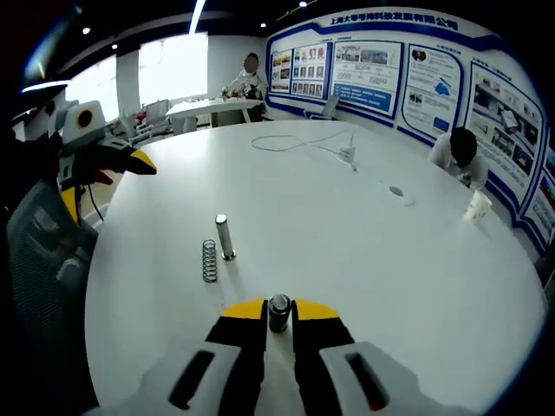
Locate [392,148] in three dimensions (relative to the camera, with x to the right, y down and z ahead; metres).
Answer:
(0.496, -0.291, 0.662)

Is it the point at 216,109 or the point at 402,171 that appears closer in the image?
the point at 402,171

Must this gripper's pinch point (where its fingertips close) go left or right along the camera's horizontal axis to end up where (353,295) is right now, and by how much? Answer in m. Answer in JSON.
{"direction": "right", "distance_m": 0.074}

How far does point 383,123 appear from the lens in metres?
1.804

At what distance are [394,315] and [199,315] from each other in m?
0.202

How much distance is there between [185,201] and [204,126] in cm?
442.5

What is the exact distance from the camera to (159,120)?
239.6cm

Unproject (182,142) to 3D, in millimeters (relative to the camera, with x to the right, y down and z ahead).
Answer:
(-351, -257, 550)

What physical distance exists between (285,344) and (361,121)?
2652mm

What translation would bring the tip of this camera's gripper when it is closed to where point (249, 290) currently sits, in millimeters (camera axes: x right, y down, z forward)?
(-36, 17, 47)

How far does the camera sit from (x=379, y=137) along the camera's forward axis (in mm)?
810

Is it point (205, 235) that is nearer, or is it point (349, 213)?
point (205, 235)

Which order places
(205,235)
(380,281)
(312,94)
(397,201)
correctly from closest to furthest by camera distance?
1. (380,281)
2. (205,235)
3. (397,201)
4. (312,94)

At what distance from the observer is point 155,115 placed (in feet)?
7.610

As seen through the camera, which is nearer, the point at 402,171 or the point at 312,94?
the point at 402,171

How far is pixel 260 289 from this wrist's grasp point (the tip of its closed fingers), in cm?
5.7

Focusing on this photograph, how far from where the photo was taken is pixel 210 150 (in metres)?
0.473

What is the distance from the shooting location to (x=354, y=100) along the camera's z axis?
204.0 cm

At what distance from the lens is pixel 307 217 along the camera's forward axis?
10.57 inches

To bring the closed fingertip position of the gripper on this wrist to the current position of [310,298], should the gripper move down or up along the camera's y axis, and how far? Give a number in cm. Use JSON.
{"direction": "down", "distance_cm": 2.4}

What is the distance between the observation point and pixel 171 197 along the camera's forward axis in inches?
11.49

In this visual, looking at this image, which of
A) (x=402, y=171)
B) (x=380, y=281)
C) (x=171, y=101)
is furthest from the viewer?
(x=171, y=101)

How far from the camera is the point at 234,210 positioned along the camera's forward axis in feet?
0.892

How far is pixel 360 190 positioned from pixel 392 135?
2.076 metres

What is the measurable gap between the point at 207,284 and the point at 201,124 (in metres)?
4.667

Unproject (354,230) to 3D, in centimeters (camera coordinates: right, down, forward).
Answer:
(10.7, 2.4, 24.9)

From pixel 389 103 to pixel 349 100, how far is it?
0.685 m
